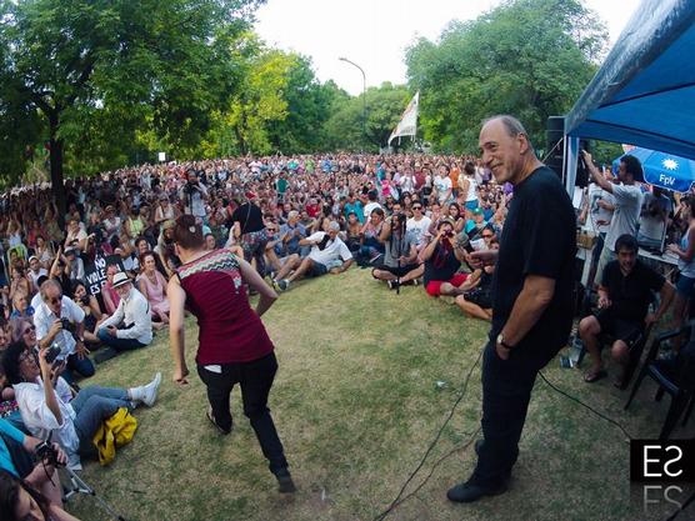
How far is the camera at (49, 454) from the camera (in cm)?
307.0
